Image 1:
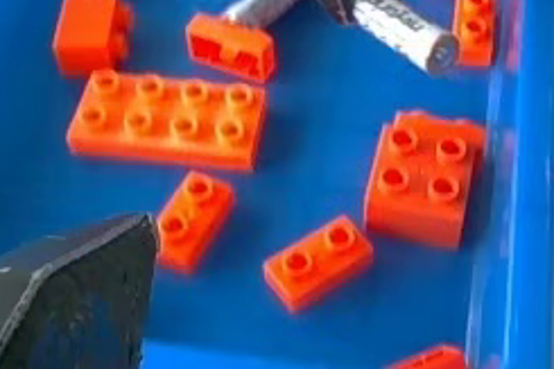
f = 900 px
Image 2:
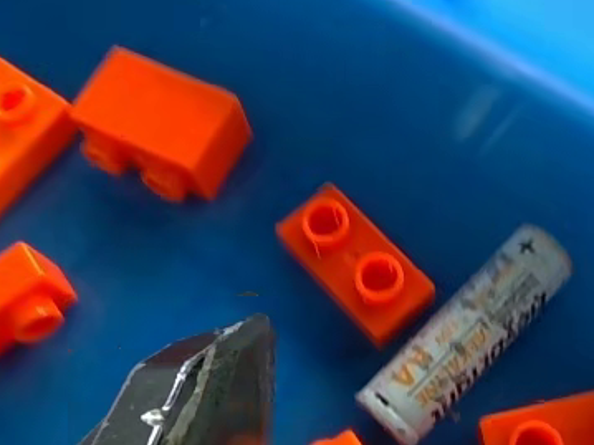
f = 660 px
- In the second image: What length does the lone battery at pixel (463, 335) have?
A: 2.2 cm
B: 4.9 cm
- B: 4.9 cm
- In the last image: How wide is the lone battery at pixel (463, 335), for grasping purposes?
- 1.4 cm
